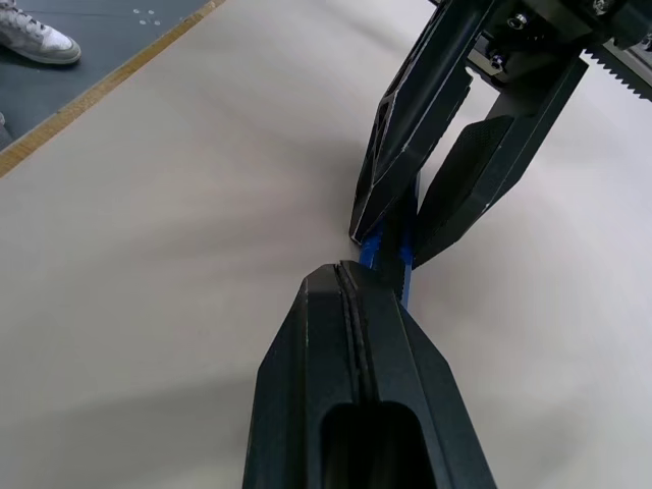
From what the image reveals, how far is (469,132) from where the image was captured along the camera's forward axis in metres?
0.118

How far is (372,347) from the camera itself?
6.2 centimetres

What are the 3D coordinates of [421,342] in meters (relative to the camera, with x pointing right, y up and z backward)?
(0.017, -0.016, -0.066)

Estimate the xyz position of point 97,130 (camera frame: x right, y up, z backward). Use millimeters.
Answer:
(-63, 32, -112)

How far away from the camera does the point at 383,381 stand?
0.190ft

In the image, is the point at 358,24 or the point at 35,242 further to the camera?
the point at 358,24

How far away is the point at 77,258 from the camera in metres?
0.094

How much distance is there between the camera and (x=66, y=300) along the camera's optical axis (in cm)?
8.8

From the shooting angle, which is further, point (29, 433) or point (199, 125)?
point (199, 125)

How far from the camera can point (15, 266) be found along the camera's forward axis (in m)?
0.088

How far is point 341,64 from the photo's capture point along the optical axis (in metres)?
0.174

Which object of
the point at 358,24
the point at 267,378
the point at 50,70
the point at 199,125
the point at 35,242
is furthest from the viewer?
the point at 50,70

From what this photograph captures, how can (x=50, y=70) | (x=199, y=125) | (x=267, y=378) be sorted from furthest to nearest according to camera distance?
1. (x=50, y=70)
2. (x=199, y=125)
3. (x=267, y=378)

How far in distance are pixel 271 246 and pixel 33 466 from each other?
69 mm

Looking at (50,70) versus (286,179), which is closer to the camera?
(286,179)

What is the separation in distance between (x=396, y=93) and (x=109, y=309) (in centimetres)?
9.0

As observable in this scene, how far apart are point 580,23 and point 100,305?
0.447ft

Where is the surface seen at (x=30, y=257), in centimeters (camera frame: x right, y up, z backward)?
(-6.6, -0.3, -9.0)

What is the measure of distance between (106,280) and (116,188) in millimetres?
26

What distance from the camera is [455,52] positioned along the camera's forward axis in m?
0.100

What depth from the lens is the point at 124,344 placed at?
0.088m

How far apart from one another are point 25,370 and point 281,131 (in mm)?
97

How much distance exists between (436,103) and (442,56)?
1.2 cm
